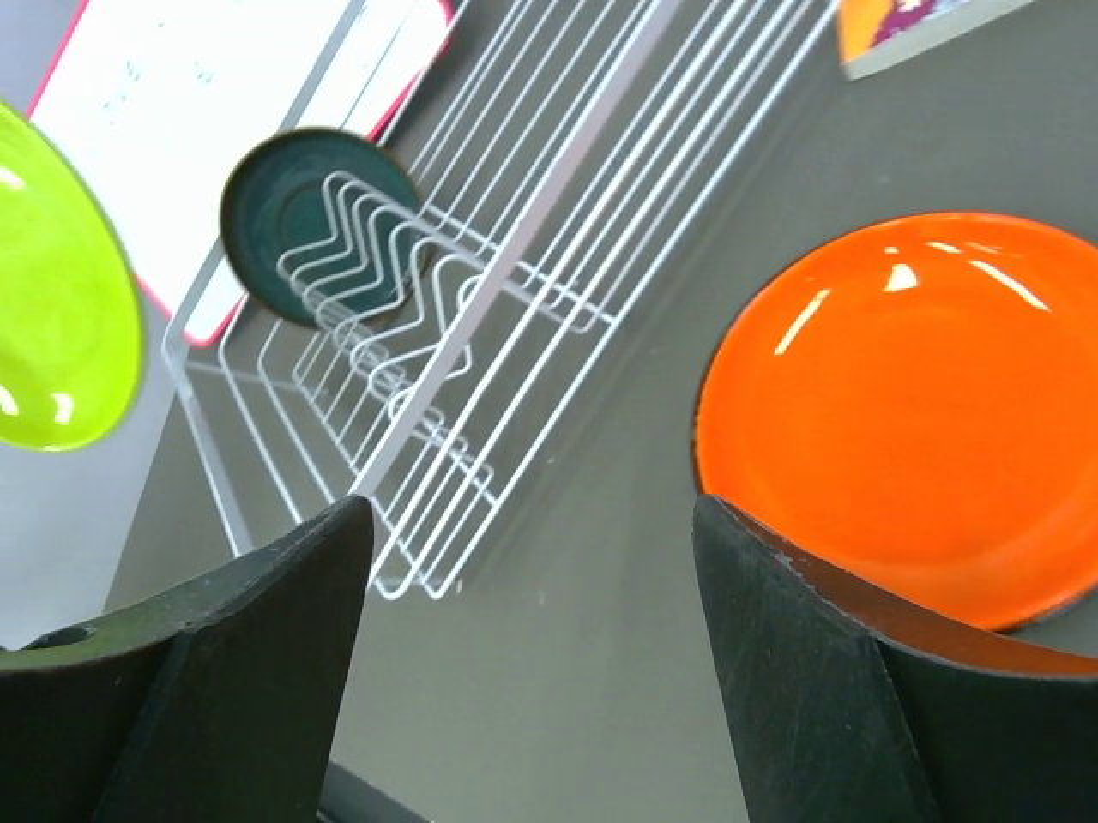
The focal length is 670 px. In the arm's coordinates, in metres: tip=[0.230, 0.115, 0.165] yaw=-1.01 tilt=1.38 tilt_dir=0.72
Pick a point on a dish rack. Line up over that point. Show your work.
Dish rack: at (592, 124)
Going straight down, the gripper lands at: (794, 604)
Error right in the picture ≈ -0.004 m
Error up in the picture ≈ 0.156 m
Picture right, in the arm's axes = (cos(yaw), sin(yaw)) = (cos(-1.01), sin(-1.01)) = (0.532, -0.847)
Picture up, in the arm's axes = (-sin(yaw), cos(yaw)) = (0.847, 0.532)
Move = error right * picture right + error up * picture up = -0.004 * (0.532, -0.847) + 0.156 * (0.847, 0.532) = (0.130, 0.086) m
New position = tip + move = (0.230, 0.115) + (0.130, 0.086) = (0.360, 0.201) m
Length of the move = sqrt(0.130^2 + 0.086^2) = 0.156 m
Lined up before moving (within 0.02 m)? 0.156 >= 0.02, so no
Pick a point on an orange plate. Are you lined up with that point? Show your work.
Orange plate: at (898, 410)
Going straight down, the gripper lands at: (794, 604)
Error right in the picture ≈ 0.055 m
Error up in the picture ≈ 0.059 m
Picture right, in the arm's axes = (cos(yaw), sin(yaw)) = (cos(-1.01), sin(-1.01)) = (0.532, -0.847)
Picture up, in the arm's axes = (-sin(yaw), cos(yaw)) = (0.847, 0.532)
Move = error right * picture right + error up * picture up = 0.055 * (0.532, -0.847) + 0.059 * (0.847, 0.532) = (0.079, -0.015) m
New position = tip + move = (0.230, 0.115) + (0.079, -0.015) = (0.309, 0.100) m
Length of the move = sqrt(0.079^2 + (-0.015)^2) = 0.080 m
Lined up (within 0.02 m)? 0.080 >= 0.02, so no
